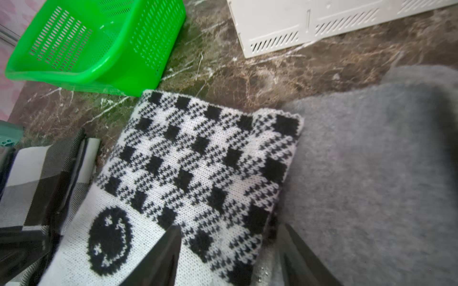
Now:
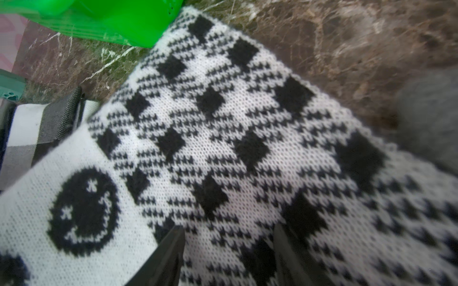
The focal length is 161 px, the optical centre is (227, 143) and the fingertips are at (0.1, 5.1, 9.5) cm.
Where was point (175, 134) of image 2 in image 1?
[156, 158]
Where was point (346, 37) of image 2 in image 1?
[261, 86]
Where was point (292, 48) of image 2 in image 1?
[234, 93]
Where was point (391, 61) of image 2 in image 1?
[283, 98]
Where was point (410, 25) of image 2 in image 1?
[289, 79]
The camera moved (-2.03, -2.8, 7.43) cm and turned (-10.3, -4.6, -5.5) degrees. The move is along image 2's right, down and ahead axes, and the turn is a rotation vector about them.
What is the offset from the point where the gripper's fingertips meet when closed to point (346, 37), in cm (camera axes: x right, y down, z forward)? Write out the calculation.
Same point in image 1: (261, 86)
Lens distortion: small
Corrected for the turn = (261, 86) rotated by (10.3, 4.6, 5.5) degrees = (286, 54)
Shift in x = 286 - 346 = -60 px
Pixels from centre = 286 - 227 = 59 px
Depth = (focal length * move right - pixels from centre * move ahead) / shift = (161 * (-2.03) - 59 * 7.43) / (-60) = (-326.83 - 438.37) / (-60) = -765.2 / (-60) = 12.8 cm
Right of the camera ≈ 9.5 cm
Down from the camera ≈ -7.9 cm
Offset = (right, down, depth) - fingertips = (9.5, -7.9, 12.8) - (0.1, 5.1, 9.5) = (9.4, -13.0, 3.3) cm
Between the fingers? no
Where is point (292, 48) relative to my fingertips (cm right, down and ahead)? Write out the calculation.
Same point in image 1: (234, 93)
Lens distortion: small
Corrected for the turn = (234, 93) rotated by (10.3, 4.6, 5.5) degrees = (255, 60)
Shift in x = 255 - 292 = -37 px
Pixels from centre = 255 - 227 = 28 px
Depth = (focal length * move right - pixels from centre * move ahead) / shift = (161 * (-2.03) - 28 * 7.43) / (-37) = (-326.83 - 208.04) / (-37) = -534.87 / (-37) = 14.5 cm
Right of the camera ≈ 5.9 cm
Down from the camera ≈ -8.0 cm
Offset = (right, down, depth) - fingertips = (5.9, -8.0, 14.5) - (0.1, 5.1, 9.5) = (5.8, -13.1, 5.0) cm
Between the fingers? no
